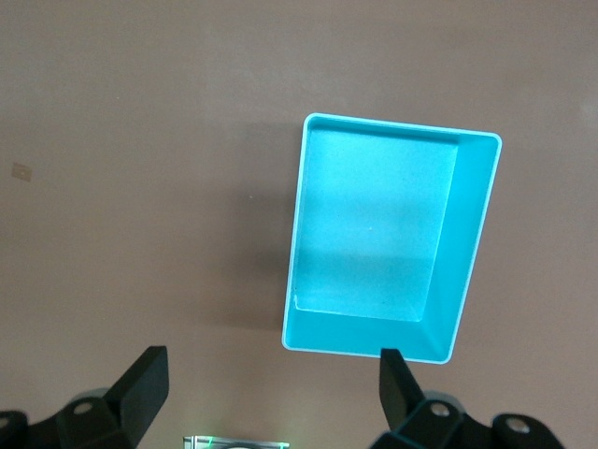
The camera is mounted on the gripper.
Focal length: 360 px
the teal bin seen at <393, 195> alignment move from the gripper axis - 16 cm right; 6 cm up
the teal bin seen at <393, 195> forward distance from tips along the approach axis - 40 cm
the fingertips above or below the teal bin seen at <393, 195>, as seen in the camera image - below
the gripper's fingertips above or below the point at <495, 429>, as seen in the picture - above
